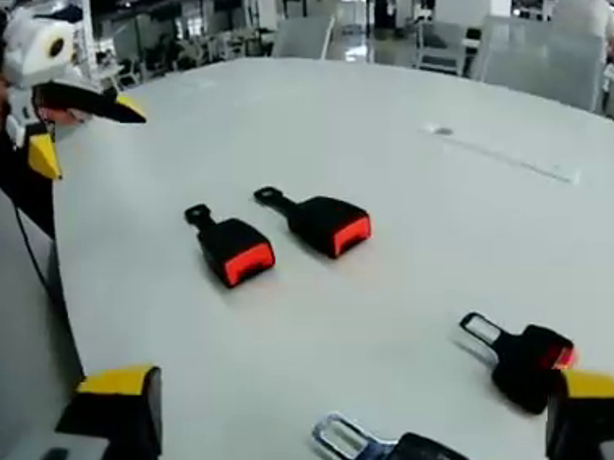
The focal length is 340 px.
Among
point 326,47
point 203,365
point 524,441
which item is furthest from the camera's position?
point 326,47

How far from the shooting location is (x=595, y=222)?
31.3cm

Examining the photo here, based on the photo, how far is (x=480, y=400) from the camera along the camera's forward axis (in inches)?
7.04

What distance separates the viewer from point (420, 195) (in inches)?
15.43

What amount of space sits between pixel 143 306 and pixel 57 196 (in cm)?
39.6

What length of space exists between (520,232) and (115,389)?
0.371 meters

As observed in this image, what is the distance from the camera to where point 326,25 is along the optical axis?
4.909 ft

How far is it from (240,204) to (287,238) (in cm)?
9.6

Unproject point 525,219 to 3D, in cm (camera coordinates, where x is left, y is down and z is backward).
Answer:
(-24.8, -1.1, -33.3)

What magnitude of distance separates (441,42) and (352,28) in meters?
3.306

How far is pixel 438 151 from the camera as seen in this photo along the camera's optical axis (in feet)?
1.626

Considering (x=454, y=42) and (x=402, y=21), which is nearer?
(x=454, y=42)

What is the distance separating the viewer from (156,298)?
0.928ft

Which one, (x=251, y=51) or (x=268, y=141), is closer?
(x=268, y=141)

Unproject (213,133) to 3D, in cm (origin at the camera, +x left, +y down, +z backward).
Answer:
(18.9, -18.9, -64.5)

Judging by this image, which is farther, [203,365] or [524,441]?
[203,365]

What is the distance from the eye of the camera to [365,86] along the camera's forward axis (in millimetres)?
906

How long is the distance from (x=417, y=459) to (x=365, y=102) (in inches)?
29.34

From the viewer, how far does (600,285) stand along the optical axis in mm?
234

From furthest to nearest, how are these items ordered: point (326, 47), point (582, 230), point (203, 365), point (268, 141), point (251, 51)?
1. point (251, 51)
2. point (326, 47)
3. point (268, 141)
4. point (582, 230)
5. point (203, 365)

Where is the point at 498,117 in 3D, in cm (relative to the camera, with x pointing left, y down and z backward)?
(-42.0, -25.1, -64.6)

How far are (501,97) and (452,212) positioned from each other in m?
0.691

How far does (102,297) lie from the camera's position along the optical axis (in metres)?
0.287
